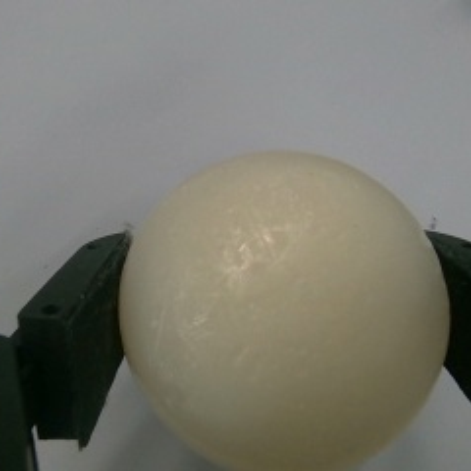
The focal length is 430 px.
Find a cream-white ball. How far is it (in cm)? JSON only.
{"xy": [285, 303], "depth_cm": 7.1}
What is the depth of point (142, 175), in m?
0.155
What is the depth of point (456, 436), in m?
0.123
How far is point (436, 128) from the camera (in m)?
0.168
